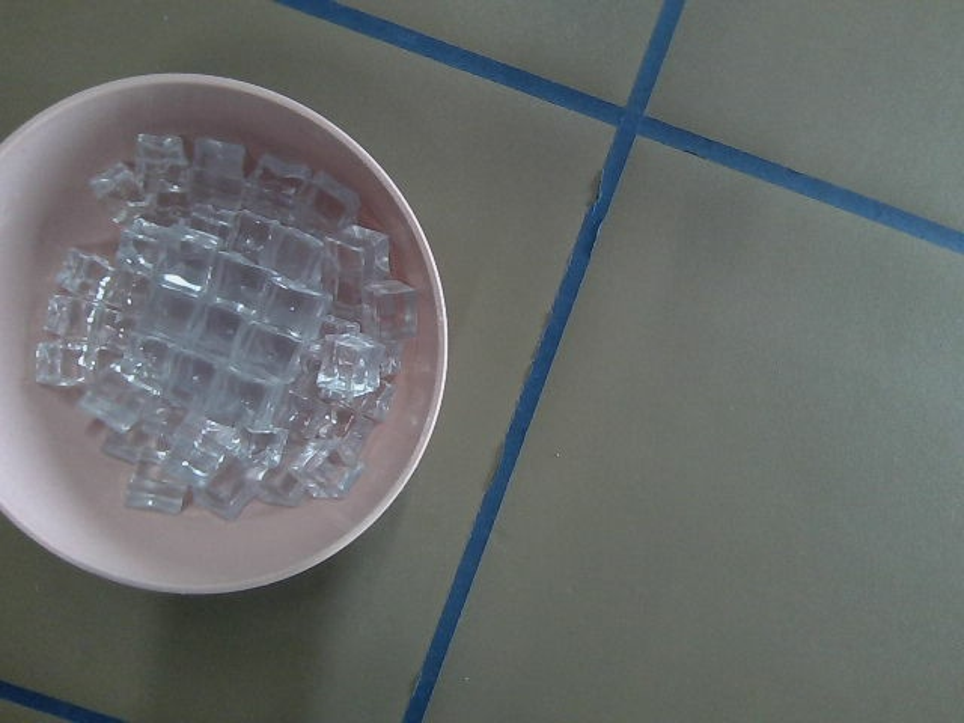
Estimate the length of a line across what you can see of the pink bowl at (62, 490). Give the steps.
True span ≈ 20.1 cm
Edges: (223, 79), (223, 591)
Span in pixels = 591 − 79 = 512 px
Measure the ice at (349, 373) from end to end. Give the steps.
True span ≈ 2.8 cm
Edges: (347, 397), (353, 335)
Span in pixels = √((353 − 347)² + (397 − 335)²) = 62 px
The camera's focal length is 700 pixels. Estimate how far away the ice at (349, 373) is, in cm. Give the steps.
Distance = focal length × true span / span in pixels = 700 × 2.8 / 62 = 31.6 cm
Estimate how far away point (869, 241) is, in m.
0.364
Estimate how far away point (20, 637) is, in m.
0.377
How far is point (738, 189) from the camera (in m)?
0.361
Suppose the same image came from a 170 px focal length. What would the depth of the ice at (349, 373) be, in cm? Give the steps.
Distance = focal length × true span / span in pixels = 170 × 2.8 / 62 = 7.7 cm
